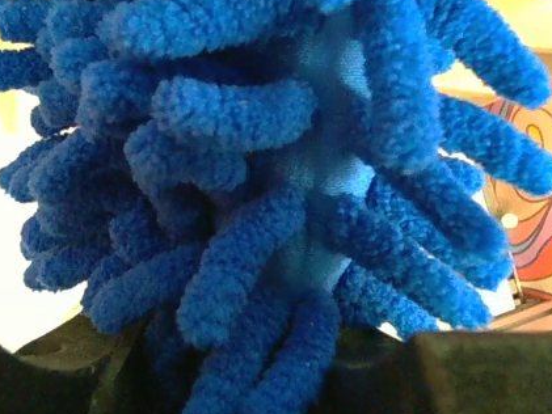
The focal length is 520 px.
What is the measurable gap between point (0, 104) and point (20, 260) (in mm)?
166

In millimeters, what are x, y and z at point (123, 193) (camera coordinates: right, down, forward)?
(-27, -2, 90)

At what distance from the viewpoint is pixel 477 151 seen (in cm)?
8.9

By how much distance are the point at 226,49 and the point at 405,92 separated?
27 millimetres

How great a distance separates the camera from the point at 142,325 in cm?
8.6

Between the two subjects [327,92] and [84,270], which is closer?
[327,92]

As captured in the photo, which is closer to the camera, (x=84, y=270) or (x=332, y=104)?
(x=332, y=104)

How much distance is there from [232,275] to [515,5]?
20.52 inches

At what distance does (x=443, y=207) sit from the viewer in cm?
7.9

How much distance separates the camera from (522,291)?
841mm

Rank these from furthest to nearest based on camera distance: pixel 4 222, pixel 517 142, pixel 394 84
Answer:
pixel 4 222
pixel 517 142
pixel 394 84

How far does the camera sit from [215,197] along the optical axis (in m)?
0.080

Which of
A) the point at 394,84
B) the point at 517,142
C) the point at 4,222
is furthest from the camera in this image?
the point at 4,222

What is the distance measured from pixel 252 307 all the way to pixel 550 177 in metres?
0.054

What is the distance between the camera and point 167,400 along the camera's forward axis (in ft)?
0.288

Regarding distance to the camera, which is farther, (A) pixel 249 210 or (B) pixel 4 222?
(B) pixel 4 222

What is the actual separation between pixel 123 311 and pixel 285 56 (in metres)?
0.050

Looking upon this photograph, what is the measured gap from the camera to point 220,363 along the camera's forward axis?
7.4cm

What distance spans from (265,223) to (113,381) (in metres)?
0.030

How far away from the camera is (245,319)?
0.251ft

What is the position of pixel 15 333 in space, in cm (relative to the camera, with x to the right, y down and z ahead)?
(-25.7, 12.5, 48.8)

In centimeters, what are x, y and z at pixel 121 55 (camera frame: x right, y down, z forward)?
(-2.2, -2.2, 7.1)

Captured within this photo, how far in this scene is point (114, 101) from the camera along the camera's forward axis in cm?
7.2
